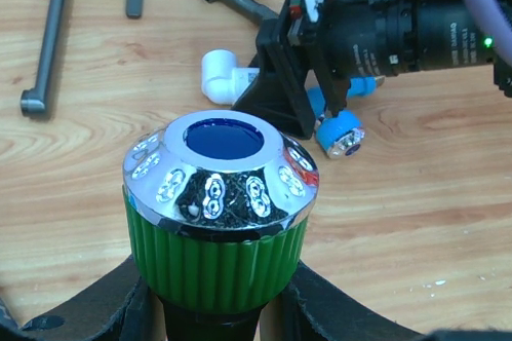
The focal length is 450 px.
Taking image rows numbered from the bottom, is the row of the chrome cap at (222,179) minus the row of the white elbow fitting at (228,77) positive or negative?
negative
When painting this scene from back to front, would the white elbow fitting at (228,77) be painted before the chrome cap at (222,179)?
yes
